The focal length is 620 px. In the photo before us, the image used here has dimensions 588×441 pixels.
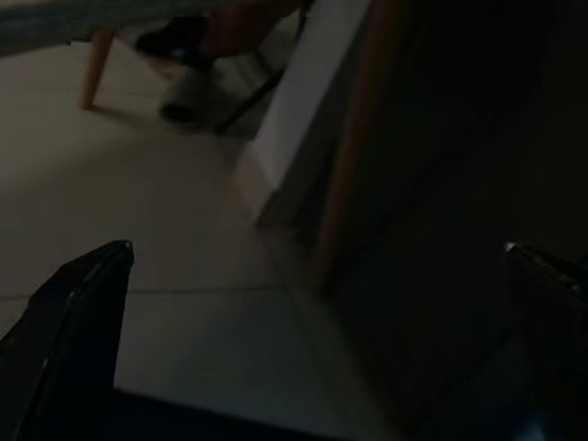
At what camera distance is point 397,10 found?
78.5 centimetres

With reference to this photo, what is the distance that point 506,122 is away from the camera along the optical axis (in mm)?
860

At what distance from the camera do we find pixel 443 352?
949 mm

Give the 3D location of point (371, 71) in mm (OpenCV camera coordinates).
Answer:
(108, -208, 849)

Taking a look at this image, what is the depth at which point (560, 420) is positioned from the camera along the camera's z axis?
9.1 cm

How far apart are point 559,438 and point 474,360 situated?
85.5cm

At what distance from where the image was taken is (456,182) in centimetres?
93.8

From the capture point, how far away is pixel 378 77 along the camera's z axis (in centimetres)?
85.7

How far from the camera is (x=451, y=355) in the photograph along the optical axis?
3.074 feet

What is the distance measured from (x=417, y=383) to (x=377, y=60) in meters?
0.507

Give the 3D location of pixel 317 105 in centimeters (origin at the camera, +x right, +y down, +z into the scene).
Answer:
(4.4, -21.1, 111.0)

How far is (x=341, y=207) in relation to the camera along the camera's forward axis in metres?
1.037

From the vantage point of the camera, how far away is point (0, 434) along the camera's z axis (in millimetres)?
64

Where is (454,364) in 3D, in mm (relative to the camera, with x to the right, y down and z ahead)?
(237, 209, 932)
